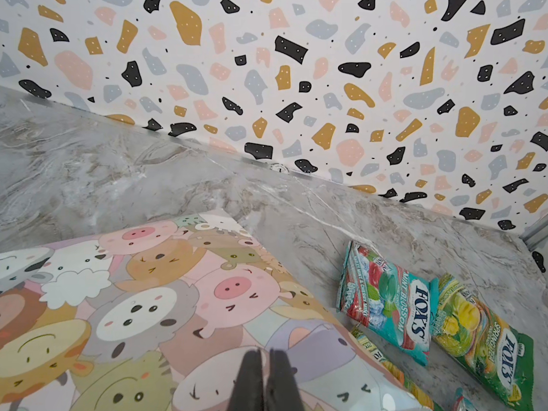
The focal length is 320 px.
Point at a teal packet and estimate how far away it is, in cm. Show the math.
Pixel: (386, 298)
Endpoints: (340, 280), (432, 323)
Apparent size = √((432 - 340)² + (323 - 280)²) = 102 px
Actual size ≈ 14.6 cm
Depth = focal length × actual size / apparent size = 320 × 14.6 / 102 = 45.8 cm
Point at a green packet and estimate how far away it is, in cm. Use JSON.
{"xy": [492, 350], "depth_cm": 46.5}
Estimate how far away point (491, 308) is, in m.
0.560
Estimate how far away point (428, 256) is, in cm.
59.6
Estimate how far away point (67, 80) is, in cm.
54.3
